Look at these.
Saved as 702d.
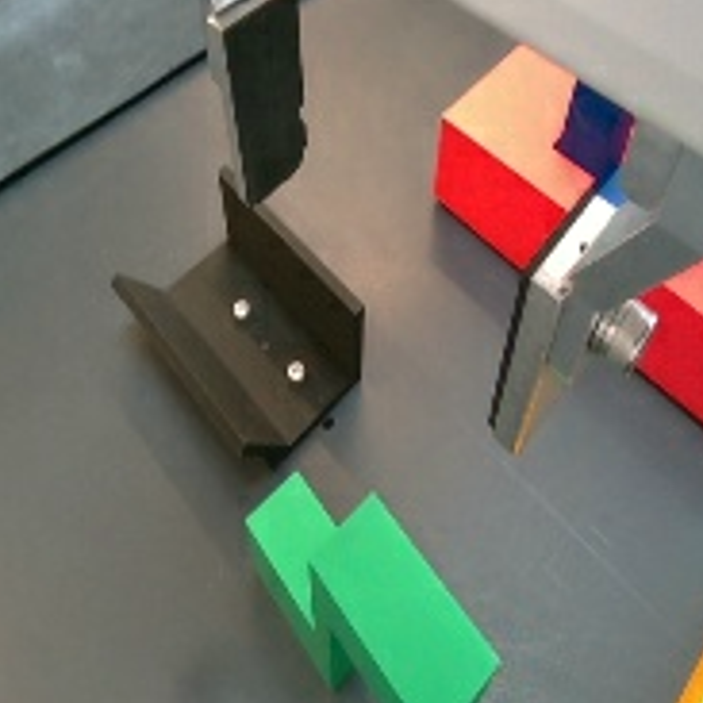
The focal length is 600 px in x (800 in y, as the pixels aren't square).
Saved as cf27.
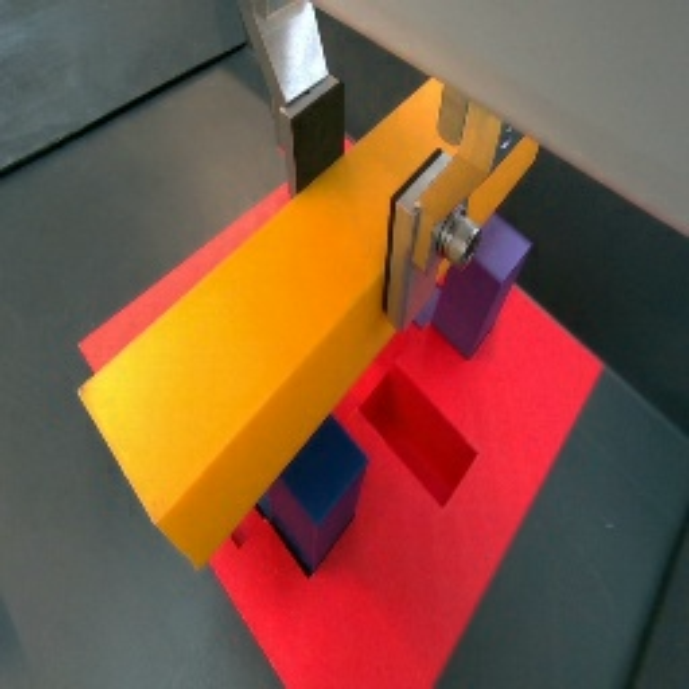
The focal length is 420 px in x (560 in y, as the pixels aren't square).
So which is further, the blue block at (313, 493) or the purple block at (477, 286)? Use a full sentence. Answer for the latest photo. Seen from the camera, of the blue block at (313, 493) and the purple block at (477, 286) the further one is the purple block.
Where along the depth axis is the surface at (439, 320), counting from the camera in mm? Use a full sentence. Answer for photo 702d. The camera is separated from the surface at (439, 320) by 385 millimetres.
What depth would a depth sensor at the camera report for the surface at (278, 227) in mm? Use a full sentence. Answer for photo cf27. From the lens, the surface at (278, 227) is about 132 millimetres away.
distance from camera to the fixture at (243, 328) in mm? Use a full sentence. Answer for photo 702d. The z-distance from the camera to the fixture at (243, 328) is 373 millimetres.
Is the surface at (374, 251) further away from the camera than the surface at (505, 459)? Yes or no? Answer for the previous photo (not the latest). yes
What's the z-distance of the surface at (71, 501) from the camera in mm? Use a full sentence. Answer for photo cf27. The z-distance from the camera to the surface at (71, 501) is 258 millimetres.
